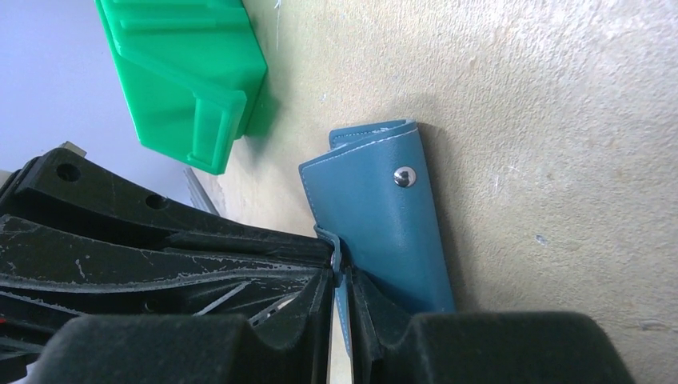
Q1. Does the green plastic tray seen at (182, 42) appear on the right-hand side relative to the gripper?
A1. no

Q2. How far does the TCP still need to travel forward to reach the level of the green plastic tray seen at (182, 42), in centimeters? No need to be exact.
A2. 12 cm

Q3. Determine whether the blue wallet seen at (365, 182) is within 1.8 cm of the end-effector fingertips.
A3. no

